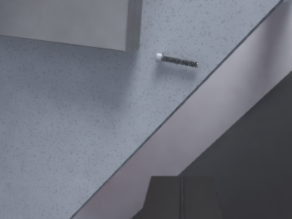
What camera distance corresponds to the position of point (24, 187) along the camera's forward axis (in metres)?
0.316

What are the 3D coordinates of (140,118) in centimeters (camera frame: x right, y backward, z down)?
(-0.4, -25.4, 0.8)

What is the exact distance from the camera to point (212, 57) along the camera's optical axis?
221 mm

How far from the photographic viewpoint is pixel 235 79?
1.109m

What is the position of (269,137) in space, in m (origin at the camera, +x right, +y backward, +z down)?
(0.305, -0.682, 0.069)

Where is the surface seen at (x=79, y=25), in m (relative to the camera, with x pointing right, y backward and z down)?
(-0.048, -0.218, -0.062)

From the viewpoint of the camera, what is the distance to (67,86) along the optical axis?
0.270 metres

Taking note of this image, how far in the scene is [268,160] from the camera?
0.585 meters

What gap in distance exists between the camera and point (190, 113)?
1.205 m

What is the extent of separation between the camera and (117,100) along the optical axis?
0.257m

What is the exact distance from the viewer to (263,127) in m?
0.783

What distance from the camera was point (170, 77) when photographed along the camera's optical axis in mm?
236
